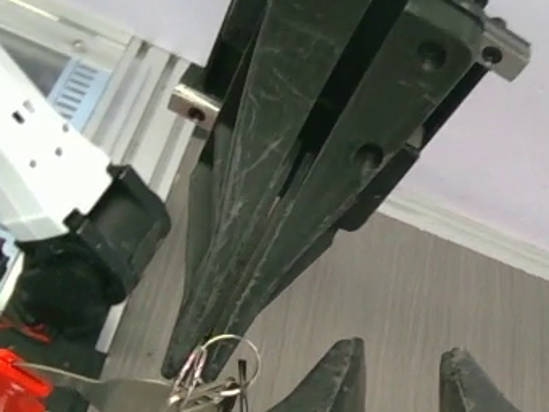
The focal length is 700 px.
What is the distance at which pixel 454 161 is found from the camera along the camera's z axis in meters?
0.80

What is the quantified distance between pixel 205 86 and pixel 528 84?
53.8 centimetres

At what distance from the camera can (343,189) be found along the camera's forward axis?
192 mm

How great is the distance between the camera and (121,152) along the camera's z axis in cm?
68.8

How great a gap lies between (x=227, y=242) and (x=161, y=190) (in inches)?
19.45

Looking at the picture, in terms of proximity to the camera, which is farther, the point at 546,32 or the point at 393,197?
the point at 393,197

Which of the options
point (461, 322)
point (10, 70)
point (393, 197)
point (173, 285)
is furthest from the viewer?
point (393, 197)

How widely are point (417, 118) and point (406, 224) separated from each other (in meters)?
0.59

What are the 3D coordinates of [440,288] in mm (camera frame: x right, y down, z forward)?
(176, 88, 722)

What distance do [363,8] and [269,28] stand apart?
2.4cm

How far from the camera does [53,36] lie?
0.74 m

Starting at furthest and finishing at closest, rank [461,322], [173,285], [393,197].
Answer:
[393,197] → [461,322] → [173,285]

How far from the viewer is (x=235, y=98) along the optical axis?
0.719 ft

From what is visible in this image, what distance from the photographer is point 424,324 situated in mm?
688

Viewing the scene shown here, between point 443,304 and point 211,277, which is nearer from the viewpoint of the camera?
point 211,277

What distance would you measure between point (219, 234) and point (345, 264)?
1.695 feet

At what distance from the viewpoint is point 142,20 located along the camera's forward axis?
75.5 cm

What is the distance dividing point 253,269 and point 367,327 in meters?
0.49

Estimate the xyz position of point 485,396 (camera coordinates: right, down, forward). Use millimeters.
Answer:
(33, 30, 103)

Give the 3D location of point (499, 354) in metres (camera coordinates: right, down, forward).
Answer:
(0.236, 0.156, 0.697)

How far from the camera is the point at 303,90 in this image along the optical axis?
7.31 inches

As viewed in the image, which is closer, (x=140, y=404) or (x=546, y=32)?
(x=140, y=404)

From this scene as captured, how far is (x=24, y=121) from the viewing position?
0.44m
